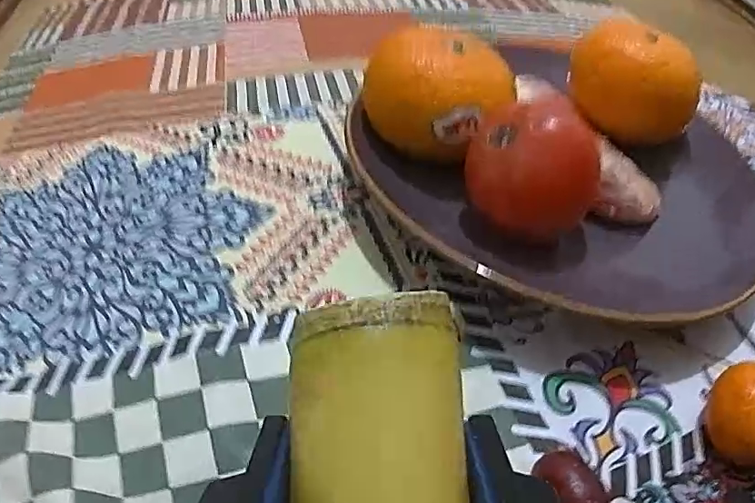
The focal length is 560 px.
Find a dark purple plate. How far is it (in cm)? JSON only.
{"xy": [706, 256], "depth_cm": 20.0}
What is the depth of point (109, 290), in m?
0.187
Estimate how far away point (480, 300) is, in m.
0.195
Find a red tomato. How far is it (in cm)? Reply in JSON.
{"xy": [534, 153], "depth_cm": 17.1}
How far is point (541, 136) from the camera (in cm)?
17.2
